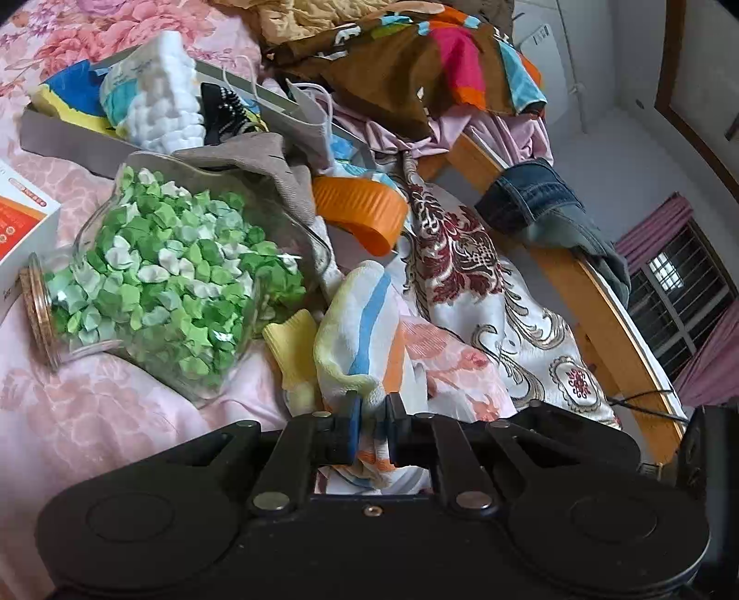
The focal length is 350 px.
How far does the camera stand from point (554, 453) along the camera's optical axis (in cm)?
7.7

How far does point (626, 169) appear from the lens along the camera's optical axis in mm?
2037

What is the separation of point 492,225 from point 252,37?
51.3cm

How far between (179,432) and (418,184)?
0.378m

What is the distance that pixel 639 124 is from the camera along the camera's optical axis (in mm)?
1898

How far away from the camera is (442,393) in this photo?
0.774ft

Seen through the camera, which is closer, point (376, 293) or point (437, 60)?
point (376, 293)

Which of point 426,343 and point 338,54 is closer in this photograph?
point 426,343

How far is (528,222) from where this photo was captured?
391mm

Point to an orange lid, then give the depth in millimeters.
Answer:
[360, 213], 239 millimeters

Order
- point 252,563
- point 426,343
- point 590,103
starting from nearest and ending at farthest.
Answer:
point 252,563
point 426,343
point 590,103

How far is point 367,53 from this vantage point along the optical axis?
41.6cm

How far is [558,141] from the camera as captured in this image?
219.9 cm

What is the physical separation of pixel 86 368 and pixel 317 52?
1.810 feet

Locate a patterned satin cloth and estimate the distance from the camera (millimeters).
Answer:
[485,286], 336 millimeters

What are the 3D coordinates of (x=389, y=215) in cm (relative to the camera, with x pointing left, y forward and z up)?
(-1.1, 24.5, 7.5)

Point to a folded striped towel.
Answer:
(365, 333)

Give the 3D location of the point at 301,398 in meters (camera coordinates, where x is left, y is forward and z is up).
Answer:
(0.035, 0.162, -0.038)

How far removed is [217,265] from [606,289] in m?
0.478

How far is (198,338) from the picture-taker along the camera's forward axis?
13.7cm
